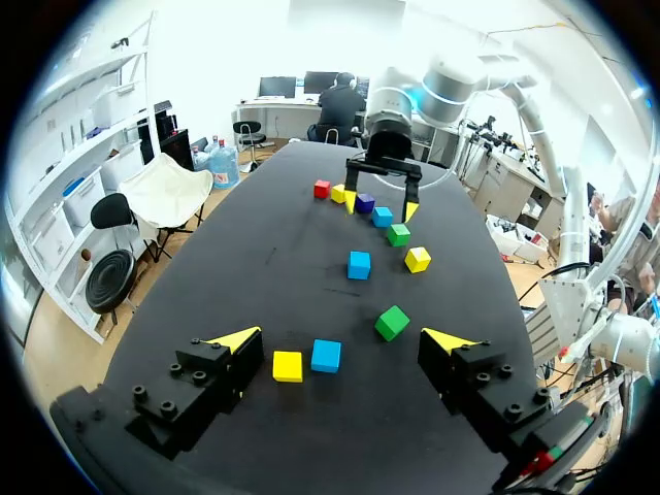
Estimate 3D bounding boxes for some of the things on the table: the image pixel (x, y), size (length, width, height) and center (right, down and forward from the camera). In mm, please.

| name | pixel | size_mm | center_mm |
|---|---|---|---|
| blue cube | [326, 354] | [34, 29, 29] | [-6, 129, 226] |
| green cube | [393, 321] | [34, 31, 29] | [79, 102, 263] |
| blue cube | [359, 262] | [32, 30, 30] | [43, 31, 333] |

